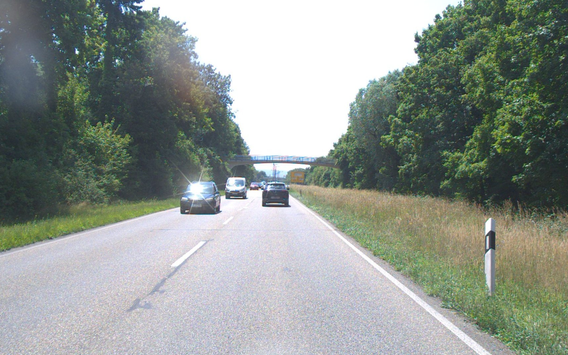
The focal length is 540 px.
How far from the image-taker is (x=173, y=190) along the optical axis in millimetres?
51221

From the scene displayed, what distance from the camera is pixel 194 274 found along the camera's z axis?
29.3 ft

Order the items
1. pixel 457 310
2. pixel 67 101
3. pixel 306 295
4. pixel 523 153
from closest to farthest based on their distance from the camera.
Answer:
pixel 457 310
pixel 306 295
pixel 523 153
pixel 67 101

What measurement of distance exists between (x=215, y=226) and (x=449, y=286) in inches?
477

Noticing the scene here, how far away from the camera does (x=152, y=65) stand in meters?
43.4

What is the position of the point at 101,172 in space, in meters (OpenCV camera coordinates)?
(-11.07, -0.27, 32.63)

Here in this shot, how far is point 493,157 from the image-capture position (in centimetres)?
3167

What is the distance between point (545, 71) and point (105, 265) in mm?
21370

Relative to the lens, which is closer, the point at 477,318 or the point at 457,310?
the point at 477,318

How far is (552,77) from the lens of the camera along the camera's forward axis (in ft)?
72.4

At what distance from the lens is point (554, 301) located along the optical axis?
749cm

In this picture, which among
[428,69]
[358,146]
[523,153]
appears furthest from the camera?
[358,146]

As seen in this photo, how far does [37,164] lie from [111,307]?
21147 millimetres

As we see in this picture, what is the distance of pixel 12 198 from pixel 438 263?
17.9m

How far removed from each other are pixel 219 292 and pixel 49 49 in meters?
22.7

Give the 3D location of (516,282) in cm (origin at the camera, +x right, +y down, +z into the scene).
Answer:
(361, 156, 831)

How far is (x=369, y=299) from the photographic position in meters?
7.17

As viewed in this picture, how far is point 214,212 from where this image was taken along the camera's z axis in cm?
2696

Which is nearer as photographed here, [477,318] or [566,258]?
[477,318]

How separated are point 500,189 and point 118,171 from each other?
93.2ft

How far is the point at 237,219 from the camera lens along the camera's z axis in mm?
22151

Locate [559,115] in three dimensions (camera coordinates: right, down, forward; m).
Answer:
(10.60, -2.28, 20.64)

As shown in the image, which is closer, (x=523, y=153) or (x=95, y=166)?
(x=523, y=153)
